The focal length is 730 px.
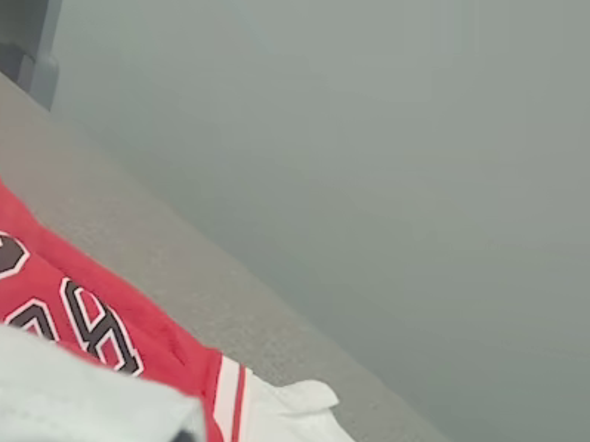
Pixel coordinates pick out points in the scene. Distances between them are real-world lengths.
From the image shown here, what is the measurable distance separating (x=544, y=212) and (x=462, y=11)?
0.173 meters

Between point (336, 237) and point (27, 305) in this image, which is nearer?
point (27, 305)

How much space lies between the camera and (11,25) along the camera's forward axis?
159.8 cm

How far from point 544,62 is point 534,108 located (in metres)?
0.034

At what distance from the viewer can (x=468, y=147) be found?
0.669 meters

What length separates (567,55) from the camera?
0.616 m

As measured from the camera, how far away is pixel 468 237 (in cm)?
68.5

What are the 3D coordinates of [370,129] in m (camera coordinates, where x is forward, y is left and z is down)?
(0.713, -0.064, -0.081)

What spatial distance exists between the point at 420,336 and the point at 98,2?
1.722ft

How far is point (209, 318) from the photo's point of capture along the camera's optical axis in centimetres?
42.4

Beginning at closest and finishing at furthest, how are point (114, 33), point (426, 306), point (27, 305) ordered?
point (27, 305)
point (426, 306)
point (114, 33)

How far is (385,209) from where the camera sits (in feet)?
2.368

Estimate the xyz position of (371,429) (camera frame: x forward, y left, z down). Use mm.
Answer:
(418, -42, 115)

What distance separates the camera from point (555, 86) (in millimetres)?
624

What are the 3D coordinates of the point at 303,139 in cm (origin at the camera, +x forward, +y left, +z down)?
(75.2, -0.5, -7.8)

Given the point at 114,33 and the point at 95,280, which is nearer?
the point at 95,280

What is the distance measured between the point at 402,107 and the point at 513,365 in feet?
0.800

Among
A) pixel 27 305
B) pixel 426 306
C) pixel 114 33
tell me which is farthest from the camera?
pixel 114 33

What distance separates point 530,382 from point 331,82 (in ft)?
1.042

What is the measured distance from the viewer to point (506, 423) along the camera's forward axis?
0.703 meters

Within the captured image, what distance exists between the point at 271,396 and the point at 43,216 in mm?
177

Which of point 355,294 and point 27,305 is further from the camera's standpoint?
point 355,294

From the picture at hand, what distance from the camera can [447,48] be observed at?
0.662m
